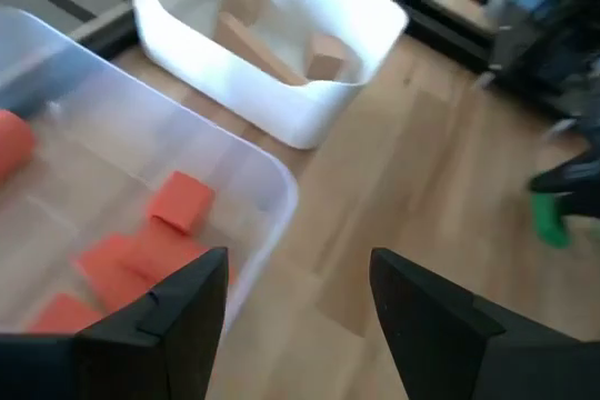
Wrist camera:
Q1. If an ultrasonic sensor beside the lens pinged both, which echo would return last: the red block at (66, 316) or the pale wood block at (328, 51)?
A1. The pale wood block.

Q2. From the camera's view, would pushing the pale wood block at (328, 51) on its right side make it slide toward the red block at (66, 316)?
A2. Yes.

Q3. Would the lens need a longer focus distance for the red block at (66, 316) than for the pale wood block at (328, 51)?
A3. No.

Q4. If the photo is flipped horizontally, on which side of the pale wood block at (328, 51) would the red block at (66, 316) appear: right or left?
A4. Right.

Q5. If the picture were mirrored top-to-bottom, would the pale wood block at (328, 51) then sit nearer the top edge than the red block at (66, 316)?
A5. No.

